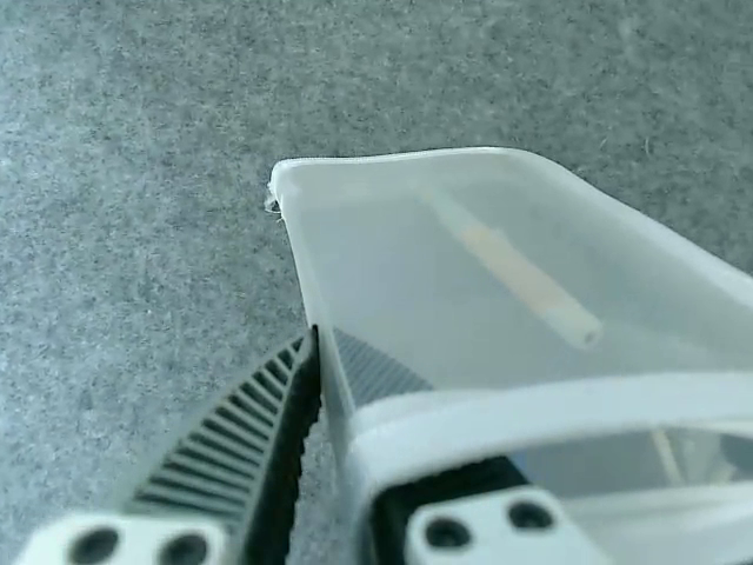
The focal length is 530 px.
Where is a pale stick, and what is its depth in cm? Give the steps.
Pixel: (518, 279)
Endpoints: (429, 190), (593, 341)
Span in pixels = √((593 - 429)² + (341 - 190)²) = 223 px
Physical span ≈ 7.9 cm
Distance from the camera = focal length · physical span / span in pixels = 530 · 7.9 / 223 = 18.8 cm
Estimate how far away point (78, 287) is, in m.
0.243
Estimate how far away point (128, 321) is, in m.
0.242
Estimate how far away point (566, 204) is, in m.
0.206
